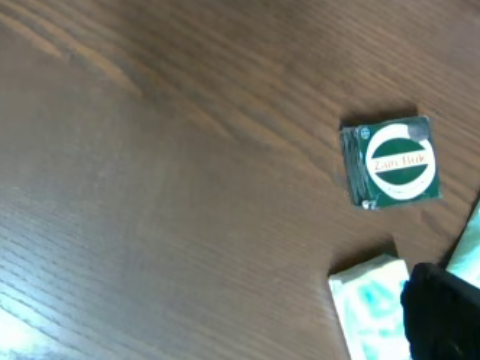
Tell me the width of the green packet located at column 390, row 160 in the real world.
around 6.4 centimetres
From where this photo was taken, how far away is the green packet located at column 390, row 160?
around 34.4 centimetres
